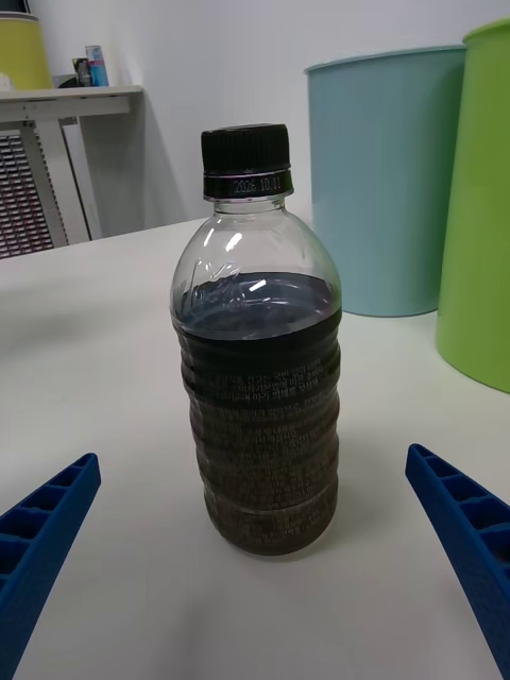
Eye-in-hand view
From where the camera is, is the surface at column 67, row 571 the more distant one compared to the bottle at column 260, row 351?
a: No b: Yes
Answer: b
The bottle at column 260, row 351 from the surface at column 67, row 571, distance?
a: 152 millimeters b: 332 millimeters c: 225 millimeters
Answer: a
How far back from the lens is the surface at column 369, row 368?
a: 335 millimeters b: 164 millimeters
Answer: a
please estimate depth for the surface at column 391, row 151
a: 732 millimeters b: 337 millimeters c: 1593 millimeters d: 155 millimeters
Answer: b
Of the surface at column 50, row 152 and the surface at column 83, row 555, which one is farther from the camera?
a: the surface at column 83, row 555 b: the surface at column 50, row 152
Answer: b
